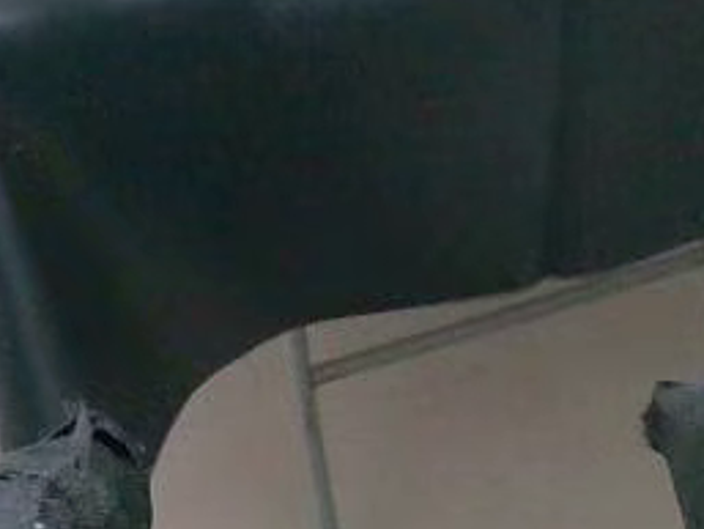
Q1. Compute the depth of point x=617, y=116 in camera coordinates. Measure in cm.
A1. 37.9 cm

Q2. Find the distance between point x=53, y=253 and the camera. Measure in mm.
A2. 312 mm

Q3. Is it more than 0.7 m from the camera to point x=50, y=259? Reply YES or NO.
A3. NO

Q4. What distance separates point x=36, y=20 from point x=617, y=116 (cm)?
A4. 19.2 cm

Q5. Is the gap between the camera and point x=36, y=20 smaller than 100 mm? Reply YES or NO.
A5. NO

